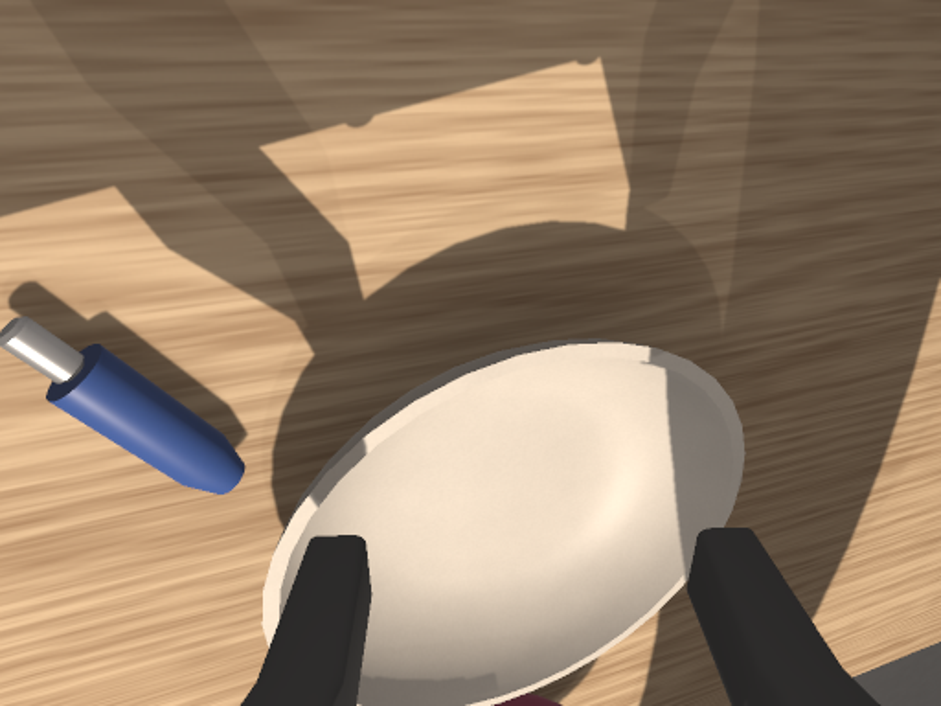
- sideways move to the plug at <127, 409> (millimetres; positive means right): -63
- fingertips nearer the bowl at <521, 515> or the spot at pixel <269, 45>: bowl at <521, 515>
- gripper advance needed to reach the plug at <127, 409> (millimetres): 14
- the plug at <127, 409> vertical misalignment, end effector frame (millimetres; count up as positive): 20
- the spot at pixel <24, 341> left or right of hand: left
